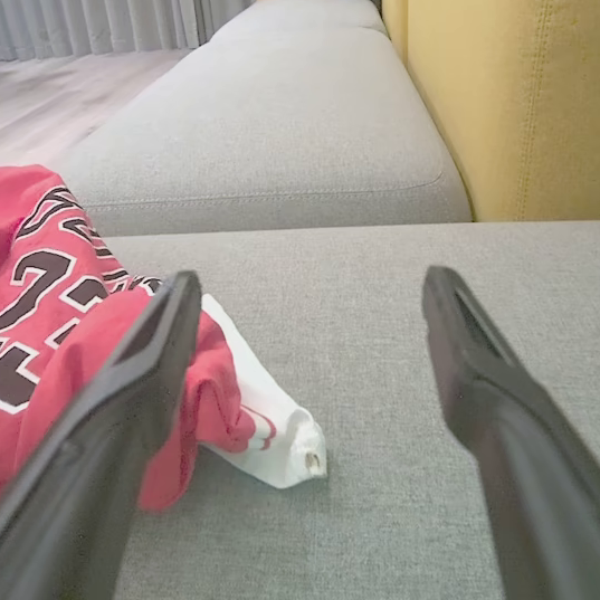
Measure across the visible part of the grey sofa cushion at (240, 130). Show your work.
Real span ≈ 49.5 cm
Endpoints: (90, 137), (431, 123)
Apparent span = √((431 - 90)² + (137 - 123)²) = 341 px
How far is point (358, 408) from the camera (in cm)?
26.8
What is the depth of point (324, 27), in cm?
154.6
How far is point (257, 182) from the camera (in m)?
0.640
